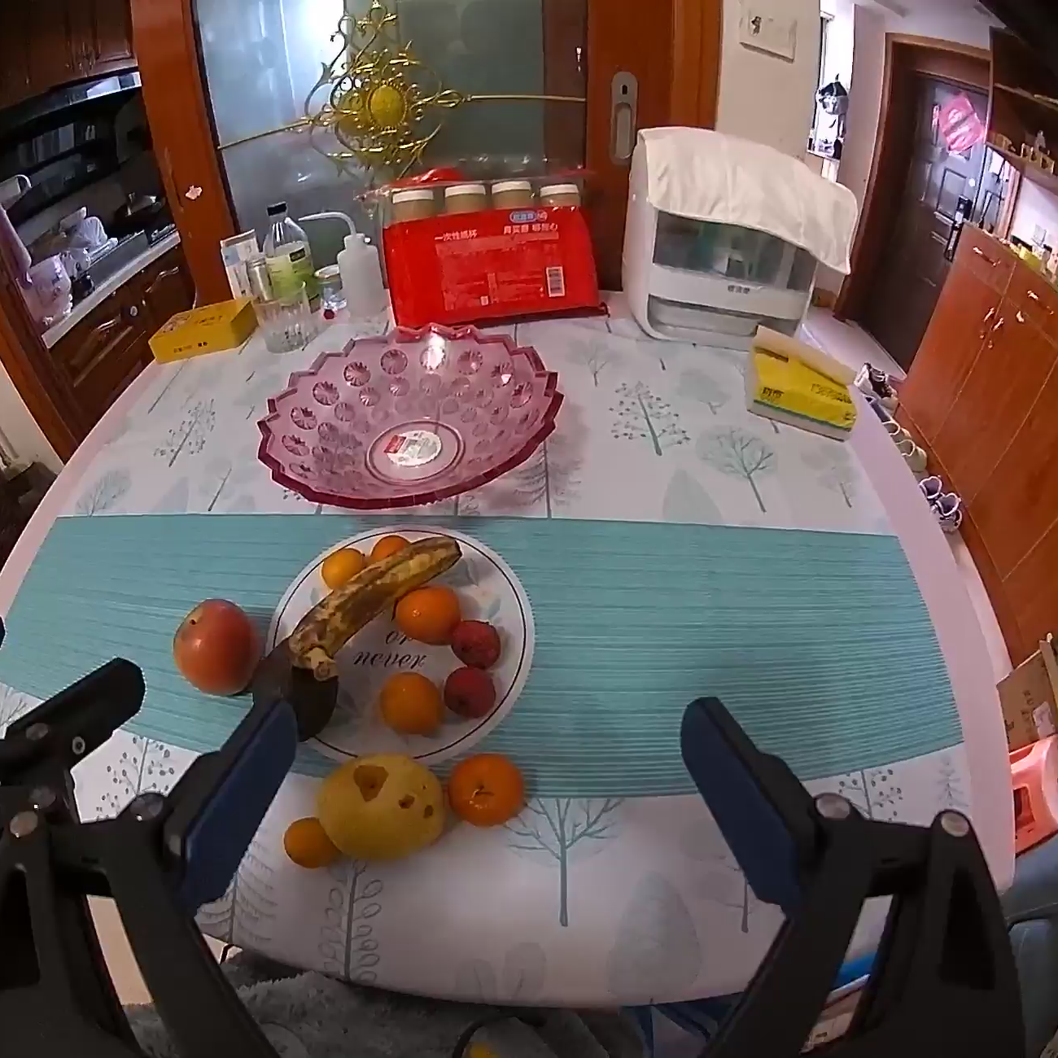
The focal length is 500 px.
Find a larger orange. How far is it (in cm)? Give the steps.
Location: (430, 611)
Edges: (395, 614), (459, 614)
Size in pixels = 459 - 395 = 64 px
Real size: about 4.4 cm
Depth = focal length * real size / size in pixels = 500 * 4.4 / 64 = 34.4 cm
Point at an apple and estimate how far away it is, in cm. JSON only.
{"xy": [217, 640], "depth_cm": 30.4}
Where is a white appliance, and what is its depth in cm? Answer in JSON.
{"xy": [732, 225], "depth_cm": 42.6}
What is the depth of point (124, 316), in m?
1.229
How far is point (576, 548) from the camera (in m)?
0.403
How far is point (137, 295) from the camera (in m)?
1.259
